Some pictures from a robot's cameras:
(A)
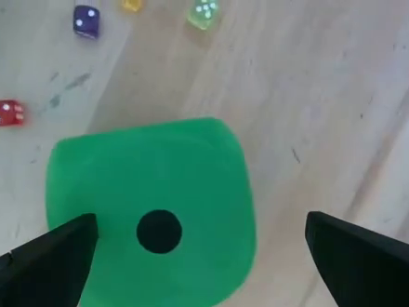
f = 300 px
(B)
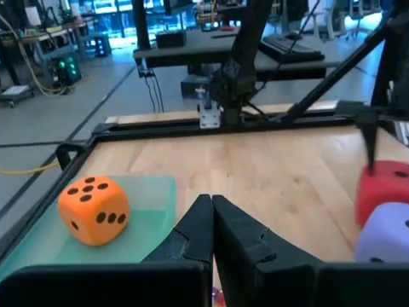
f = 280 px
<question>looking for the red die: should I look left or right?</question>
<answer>right</answer>
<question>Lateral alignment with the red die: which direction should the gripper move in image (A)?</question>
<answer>left</answer>
